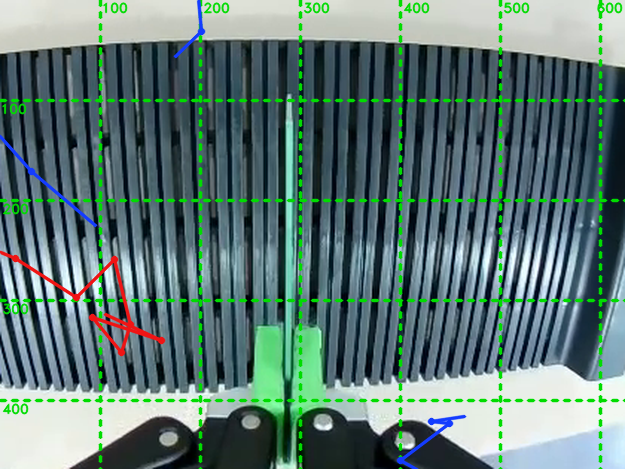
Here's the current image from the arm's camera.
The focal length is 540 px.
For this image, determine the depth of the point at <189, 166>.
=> Approximately 233 mm.
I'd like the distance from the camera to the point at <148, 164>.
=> Approximately 230 mm.
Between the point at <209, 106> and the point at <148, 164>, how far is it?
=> Approximately 38 mm.
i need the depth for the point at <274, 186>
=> Approximately 241 mm.
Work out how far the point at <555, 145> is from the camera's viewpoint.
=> Approximately 253 mm.
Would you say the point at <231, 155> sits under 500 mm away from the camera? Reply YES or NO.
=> YES.
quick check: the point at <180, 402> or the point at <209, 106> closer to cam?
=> The point at <209, 106>.
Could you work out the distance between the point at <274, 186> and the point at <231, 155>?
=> Approximately 24 mm.
